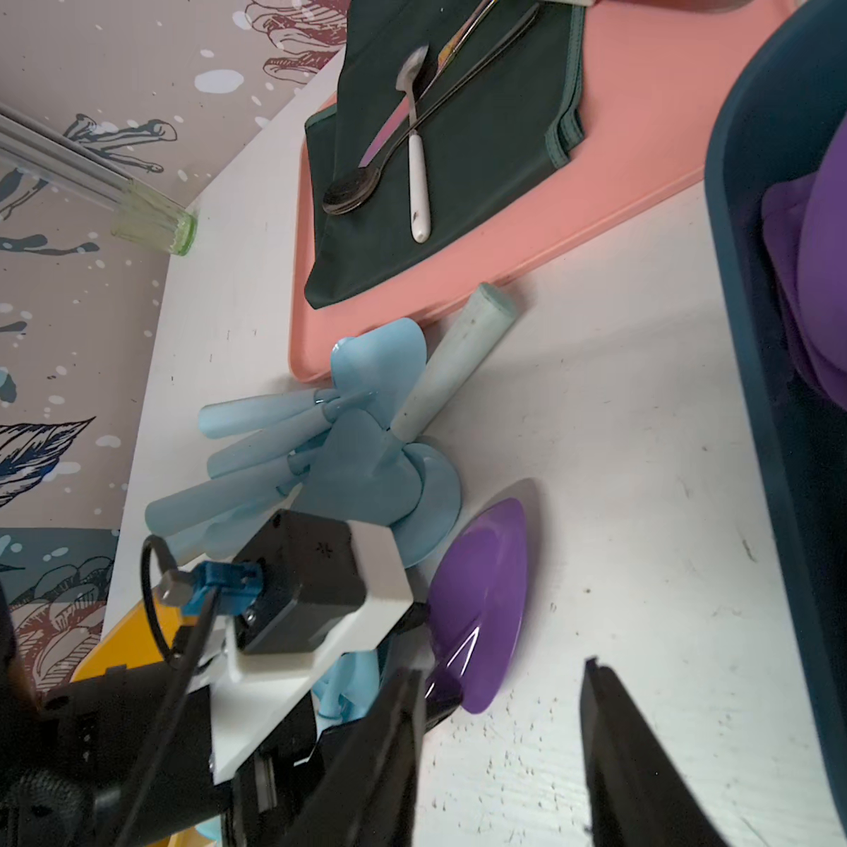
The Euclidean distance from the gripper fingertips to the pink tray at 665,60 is 283 millimeters.
